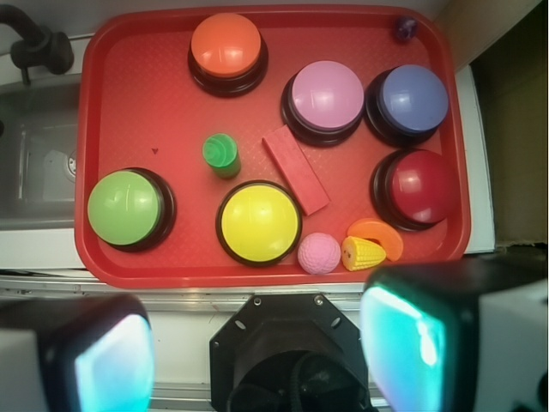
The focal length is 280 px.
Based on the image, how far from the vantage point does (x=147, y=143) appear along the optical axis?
29.6cm

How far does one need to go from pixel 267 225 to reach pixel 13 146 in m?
0.303

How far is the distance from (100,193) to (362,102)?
26.2cm

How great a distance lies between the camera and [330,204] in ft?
0.963

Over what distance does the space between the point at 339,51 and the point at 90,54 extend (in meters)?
0.274

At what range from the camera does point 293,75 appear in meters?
0.304

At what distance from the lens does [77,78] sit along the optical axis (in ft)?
0.999

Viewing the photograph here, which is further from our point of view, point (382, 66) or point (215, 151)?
point (382, 66)

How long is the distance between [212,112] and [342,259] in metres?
0.204

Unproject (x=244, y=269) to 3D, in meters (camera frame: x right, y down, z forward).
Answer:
(-0.016, 0.059, 0.282)

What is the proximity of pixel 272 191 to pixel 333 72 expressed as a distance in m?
0.132

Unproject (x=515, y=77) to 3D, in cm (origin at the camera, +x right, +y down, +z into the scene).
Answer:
(26.2, -13.6, 25.9)

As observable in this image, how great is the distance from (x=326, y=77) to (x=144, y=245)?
242 mm

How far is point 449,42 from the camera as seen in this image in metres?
0.305

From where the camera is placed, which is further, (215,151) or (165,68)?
(165,68)

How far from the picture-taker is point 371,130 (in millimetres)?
296

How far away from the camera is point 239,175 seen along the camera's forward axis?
0.294m

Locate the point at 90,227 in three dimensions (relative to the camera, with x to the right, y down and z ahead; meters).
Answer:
(-0.175, 0.017, 0.284)

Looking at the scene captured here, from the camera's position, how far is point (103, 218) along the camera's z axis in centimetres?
25.6

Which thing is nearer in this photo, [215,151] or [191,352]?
[215,151]

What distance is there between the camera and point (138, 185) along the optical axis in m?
0.260
